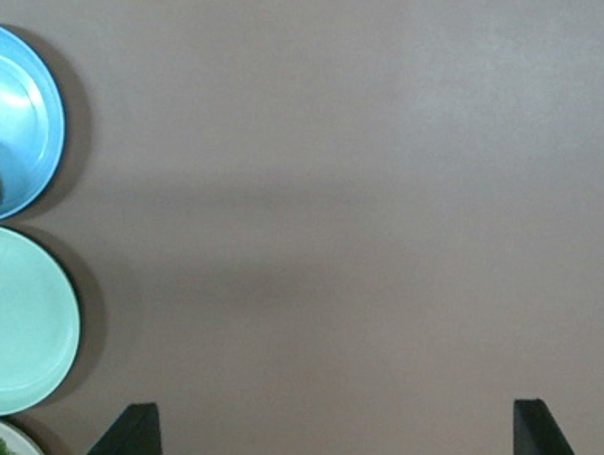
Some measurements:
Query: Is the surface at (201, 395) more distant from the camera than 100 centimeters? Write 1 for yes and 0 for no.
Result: 0
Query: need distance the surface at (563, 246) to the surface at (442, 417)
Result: 21.5 centimeters.
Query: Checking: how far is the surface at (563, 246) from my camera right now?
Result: 56.8 centimeters.
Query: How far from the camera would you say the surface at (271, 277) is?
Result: 62.0 centimeters.
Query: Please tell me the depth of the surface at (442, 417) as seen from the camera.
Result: 61.8 centimeters.
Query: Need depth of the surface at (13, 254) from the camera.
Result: 64.5 centimeters.
